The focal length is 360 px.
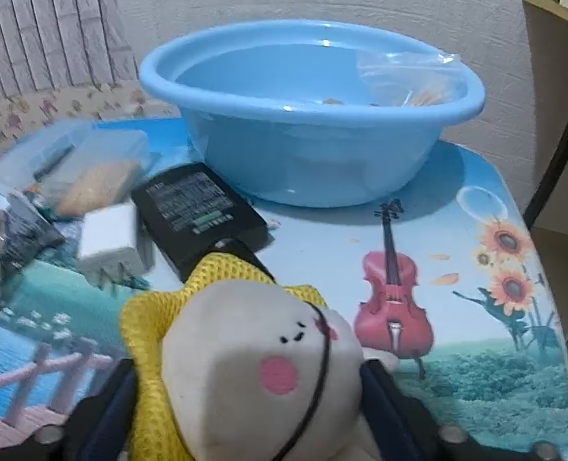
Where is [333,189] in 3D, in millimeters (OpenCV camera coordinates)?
(30, -26, 216)

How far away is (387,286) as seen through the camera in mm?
200

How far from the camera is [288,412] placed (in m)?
0.09

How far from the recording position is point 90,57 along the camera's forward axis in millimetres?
739

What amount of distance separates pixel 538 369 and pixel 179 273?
0.22 metres

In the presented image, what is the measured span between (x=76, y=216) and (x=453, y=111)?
26.3 cm

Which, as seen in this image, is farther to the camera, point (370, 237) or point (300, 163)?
point (370, 237)

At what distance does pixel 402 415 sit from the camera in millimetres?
78

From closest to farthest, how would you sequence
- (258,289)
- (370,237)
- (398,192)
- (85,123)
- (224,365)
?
(224,365)
(258,289)
(370,237)
(398,192)
(85,123)

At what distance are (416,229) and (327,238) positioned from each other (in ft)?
0.22

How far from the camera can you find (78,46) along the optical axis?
71.4 centimetres

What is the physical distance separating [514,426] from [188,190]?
0.24 metres

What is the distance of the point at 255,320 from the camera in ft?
0.33

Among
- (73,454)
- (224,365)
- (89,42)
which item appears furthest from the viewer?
(89,42)

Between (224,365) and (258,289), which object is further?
(258,289)

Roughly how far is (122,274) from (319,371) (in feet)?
0.48

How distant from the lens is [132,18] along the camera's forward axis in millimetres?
667

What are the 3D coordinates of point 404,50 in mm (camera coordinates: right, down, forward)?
(117, -173, 293)

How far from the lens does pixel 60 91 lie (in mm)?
811

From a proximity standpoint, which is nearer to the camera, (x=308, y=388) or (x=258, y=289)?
(x=308, y=388)

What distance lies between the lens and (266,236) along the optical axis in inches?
8.38

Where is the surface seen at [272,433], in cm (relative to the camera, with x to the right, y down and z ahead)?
(-0.2, 5.5, 8.5)

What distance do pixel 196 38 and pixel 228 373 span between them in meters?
0.30
